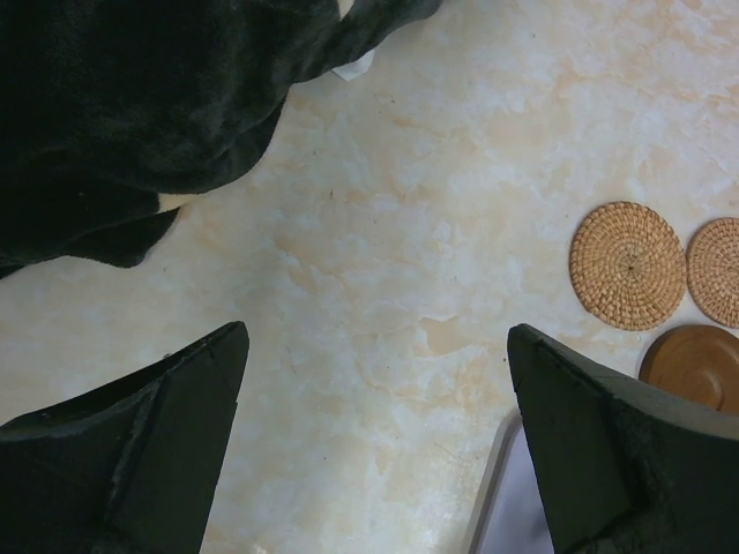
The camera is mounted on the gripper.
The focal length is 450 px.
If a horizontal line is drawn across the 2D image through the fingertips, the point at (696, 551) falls below it.
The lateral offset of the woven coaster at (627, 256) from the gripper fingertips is 20.5 centimetres right.
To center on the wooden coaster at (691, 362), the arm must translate right.
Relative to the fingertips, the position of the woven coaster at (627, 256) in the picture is higher.
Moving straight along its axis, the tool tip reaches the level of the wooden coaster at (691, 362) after 10.2 centimetres.
